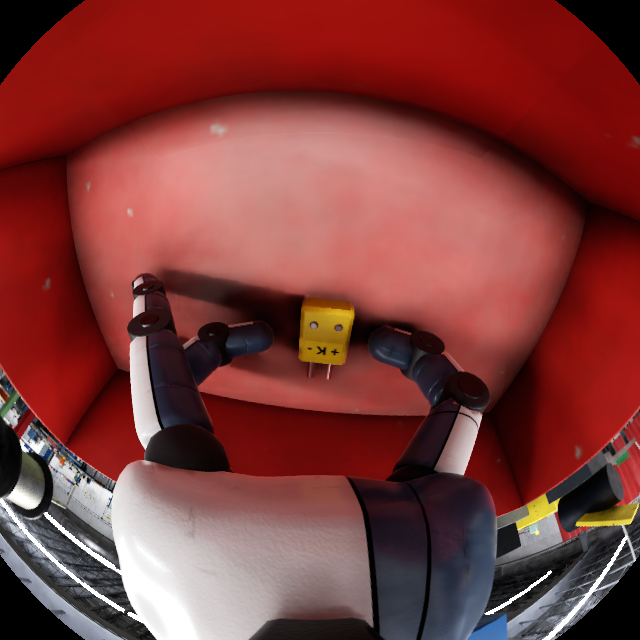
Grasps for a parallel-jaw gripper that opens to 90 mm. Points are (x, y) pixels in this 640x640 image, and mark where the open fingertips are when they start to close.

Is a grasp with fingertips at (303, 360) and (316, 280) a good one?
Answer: Yes

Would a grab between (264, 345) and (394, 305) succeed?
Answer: No

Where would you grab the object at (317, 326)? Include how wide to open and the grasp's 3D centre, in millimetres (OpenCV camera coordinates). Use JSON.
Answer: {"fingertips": [[322, 377], [329, 258]], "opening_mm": 76, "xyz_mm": [3, 4, 127]}

